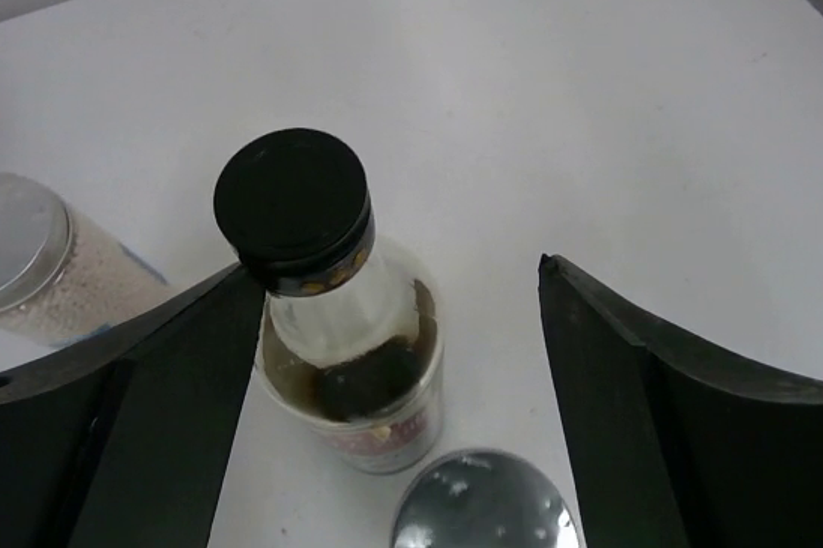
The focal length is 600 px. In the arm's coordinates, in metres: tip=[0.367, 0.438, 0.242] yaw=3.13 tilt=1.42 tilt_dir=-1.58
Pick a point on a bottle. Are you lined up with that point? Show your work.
Bottle: at (293, 206)
Where the gripper would land if lowered vertically: (411, 330)
Error right in the image ≈ -0.020 m
Error up in the image ≈ 0.002 m
Image right, in the arm's axes = (cos(yaw), sin(yaw)) = (cos(3.13), sin(3.13)) = (-1.000, 0.012)
Image up, in the arm's axes = (-sin(yaw), cos(yaw)) = (-0.012, -1.000)
Move = error right × image right + error up × image up = -0.020 × (-1.000, 0.012) + 0.002 × (-0.012, -1.000) = (0.020, -0.002) m
Goal = tip + move = (0.367, 0.438) + (0.020, -0.002) = (0.387, 0.436) m
Distance to move = √(0.020² + (-0.002)²) = 0.02010 m
Lined up (within 0.02 m)? 0.02010 ≥ 0.02, so no
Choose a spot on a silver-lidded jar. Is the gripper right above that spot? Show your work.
Silver-lidded jar: at (26, 266)
Where the gripper would land if lowered vertically: (411, 330)
Error right in the image ≈ -0.151 m
Error up in the image ≈ 0.035 m
Image right, in the arm's axes = (cos(yaw), sin(yaw)) = (cos(3.13), sin(3.13)) = (-1.000, 0.012)
Image up, in the arm's axes = (-sin(yaw), cos(yaw)) = (-0.012, -1.000)
Move = error right × image right + error up × image up = -0.151 × (-1.000, 0.012) + 0.035 × (-0.012, -1.000) = (0.151, -0.037) m
Goal = tip + move = (0.367, 0.438) + (0.151, -0.037) = (0.518, 0.401) m
Distance to move = √(0.151² + (-0.037)²) = 0.155 m
Lined up (within 0.02 m)? 0.155 ≥ 0.02, so no
